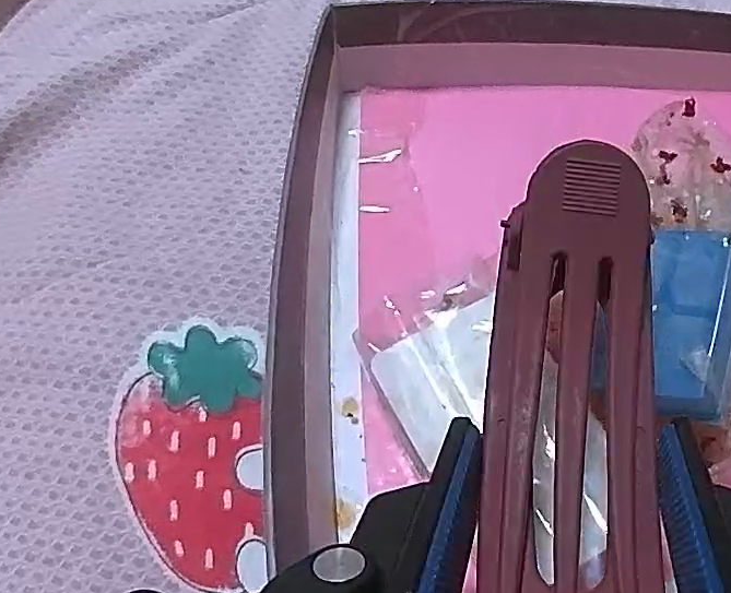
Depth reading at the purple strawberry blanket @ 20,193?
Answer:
Roughly 22.0 cm.
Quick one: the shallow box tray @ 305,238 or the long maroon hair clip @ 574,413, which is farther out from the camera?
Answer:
The shallow box tray.
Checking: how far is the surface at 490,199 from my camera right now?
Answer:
Roughly 21.6 cm.
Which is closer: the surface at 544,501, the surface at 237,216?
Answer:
The surface at 544,501.
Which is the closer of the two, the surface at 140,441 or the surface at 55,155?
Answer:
The surface at 140,441.
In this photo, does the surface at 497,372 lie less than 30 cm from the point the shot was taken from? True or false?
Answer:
True.
